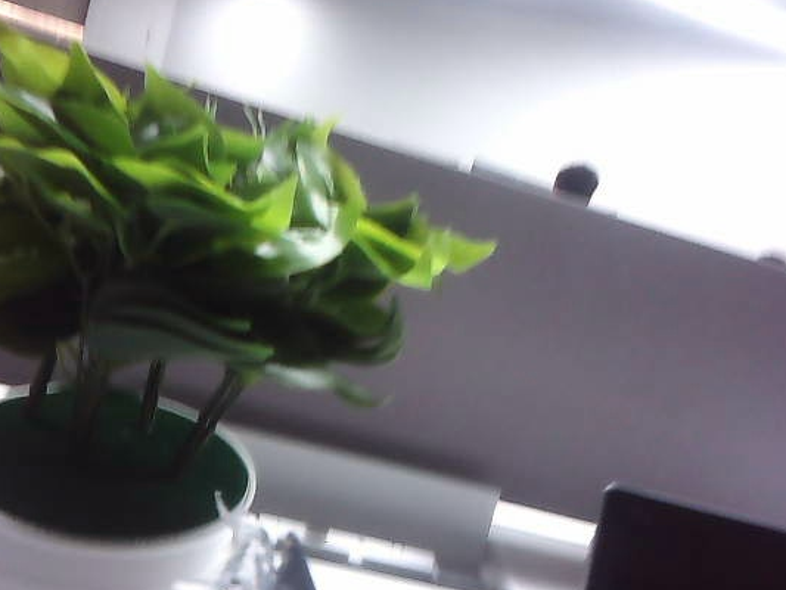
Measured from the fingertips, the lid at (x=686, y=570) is 26 cm away.
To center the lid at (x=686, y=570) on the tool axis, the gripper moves 16 cm to the right and 16 cm down.
